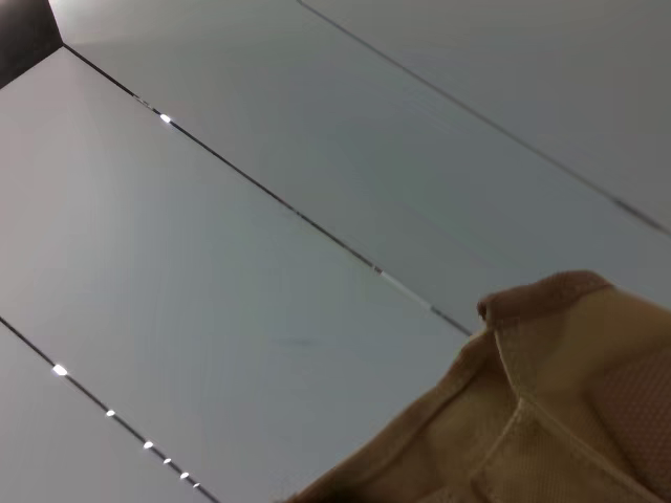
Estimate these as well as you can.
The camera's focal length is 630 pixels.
Along the camera's viewing axis, point 235,208 is 1048mm out.
Point 109,252 and point 229,239 are 180mm apart.
The distance from the camera to point 393,245 is 938mm.
Point 235,208 and point 393,245 sit about 283mm from each other.
Given point 25,179 and point 494,176, the farther one from the lens is point 25,179.
